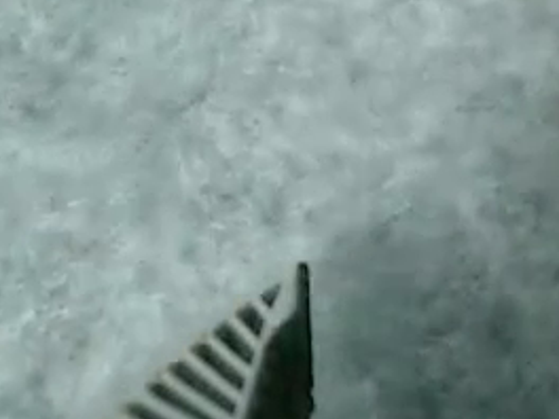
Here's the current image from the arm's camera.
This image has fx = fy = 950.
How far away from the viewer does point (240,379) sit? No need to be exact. ~11cm
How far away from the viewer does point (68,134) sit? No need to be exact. ~17cm
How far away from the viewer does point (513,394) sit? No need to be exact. ~15cm
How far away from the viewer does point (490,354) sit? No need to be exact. ~15cm
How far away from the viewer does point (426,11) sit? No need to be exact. ~16cm
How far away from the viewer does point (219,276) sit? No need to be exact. ~16cm
